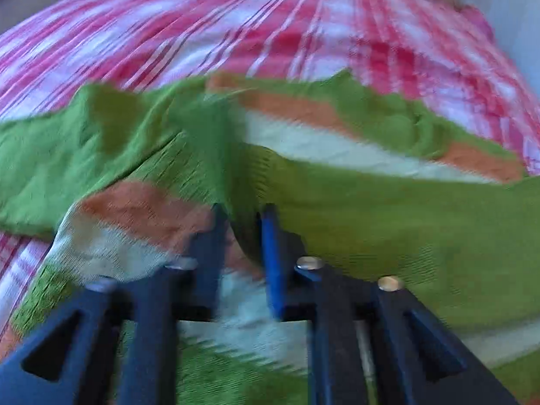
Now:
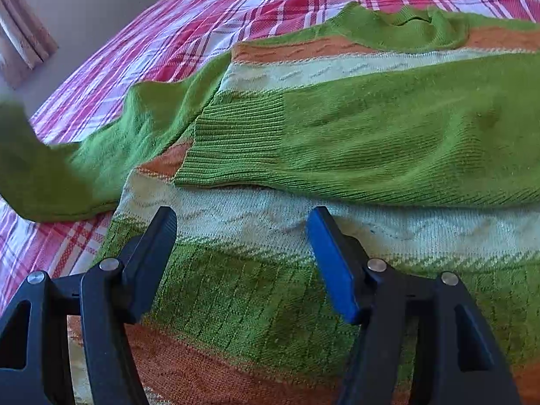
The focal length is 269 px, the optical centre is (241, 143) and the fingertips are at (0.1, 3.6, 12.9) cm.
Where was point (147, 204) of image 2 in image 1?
[86, 256]
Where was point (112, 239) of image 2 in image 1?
[46, 289]
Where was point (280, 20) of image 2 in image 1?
[265, 55]
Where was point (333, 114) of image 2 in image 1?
[312, 204]
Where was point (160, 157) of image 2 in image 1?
[105, 194]
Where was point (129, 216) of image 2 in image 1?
[65, 268]
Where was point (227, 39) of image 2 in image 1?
[201, 55]
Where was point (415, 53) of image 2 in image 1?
[397, 154]
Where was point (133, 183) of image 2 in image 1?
[73, 224]
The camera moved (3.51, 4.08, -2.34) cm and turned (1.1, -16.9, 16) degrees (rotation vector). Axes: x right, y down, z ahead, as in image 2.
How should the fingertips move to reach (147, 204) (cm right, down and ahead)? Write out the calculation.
Same point in image 1: (86, 256)
Lens distortion: too large to triangulate
Depth by eye ≈ 15.0 cm
Right of the camera ≈ -5.6 cm
Down from the camera ≈ 3.6 cm
Offset = (right, down, depth) - fingertips = (-5.6, 3.6, 15.0) - (0.1, 3.6, 12.9) = (-5.7, 0.0, 2.1) cm
Between the fingers? no
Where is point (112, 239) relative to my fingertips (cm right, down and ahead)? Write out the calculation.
Same point in image 1: (46, 289)
Lens distortion: too large to triangulate
Depth by eye ≈ 13.5 cm
Right of the camera ≈ -7.4 cm
Down from the camera ≈ 5.5 cm
Offset = (right, down, depth) - fingertips = (-7.4, 5.5, 13.5) - (0.1, 3.6, 12.9) = (-7.5, 1.9, 0.6) cm
Between the fingers? no
